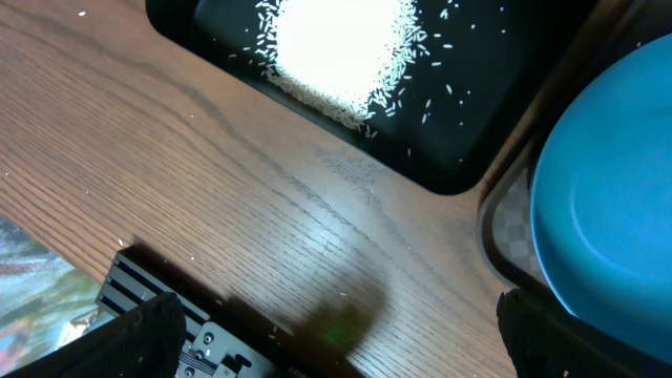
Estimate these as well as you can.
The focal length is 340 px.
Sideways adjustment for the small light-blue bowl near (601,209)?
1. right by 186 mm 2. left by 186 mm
1
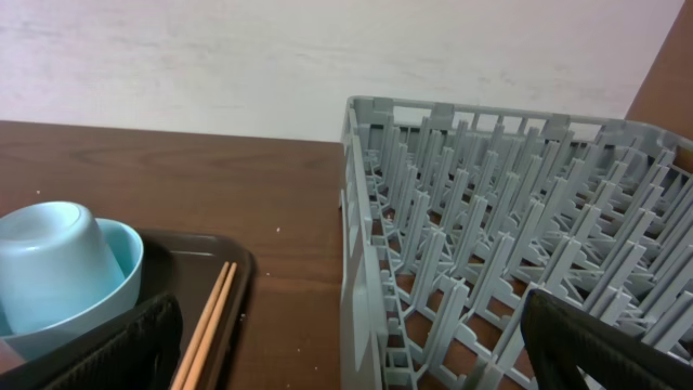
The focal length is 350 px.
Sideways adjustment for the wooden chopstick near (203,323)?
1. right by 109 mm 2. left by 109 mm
2
